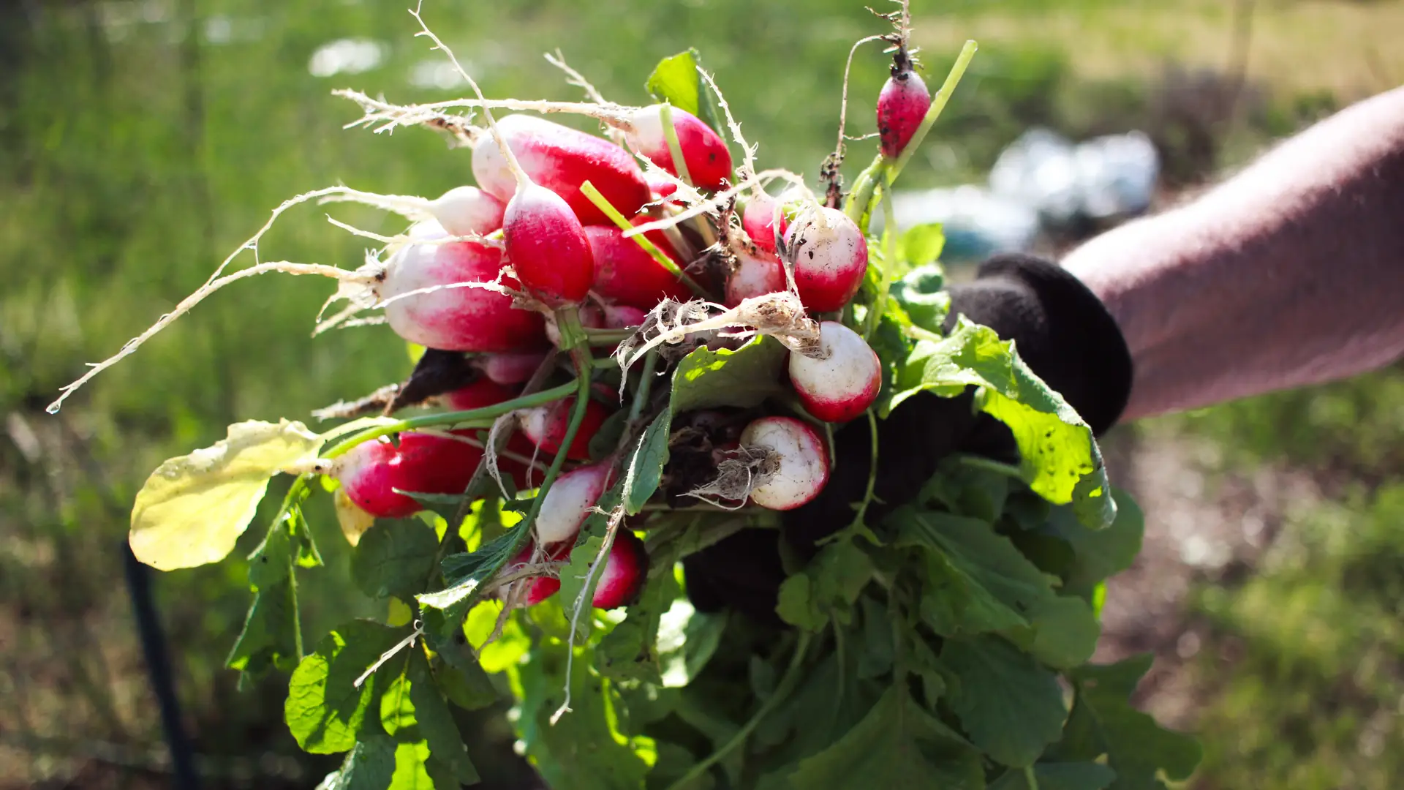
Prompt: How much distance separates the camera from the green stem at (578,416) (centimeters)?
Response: 33.4 centimeters or so.

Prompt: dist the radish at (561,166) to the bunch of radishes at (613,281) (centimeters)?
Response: 3.4 centimeters or so.

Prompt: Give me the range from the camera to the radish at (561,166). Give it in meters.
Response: Looks like 0.359 meters.

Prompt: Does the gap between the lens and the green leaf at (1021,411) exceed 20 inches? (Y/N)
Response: N.

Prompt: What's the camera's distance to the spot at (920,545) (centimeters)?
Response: 37.5 centimeters, roughly.

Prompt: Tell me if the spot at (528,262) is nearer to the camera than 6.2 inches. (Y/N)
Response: N.

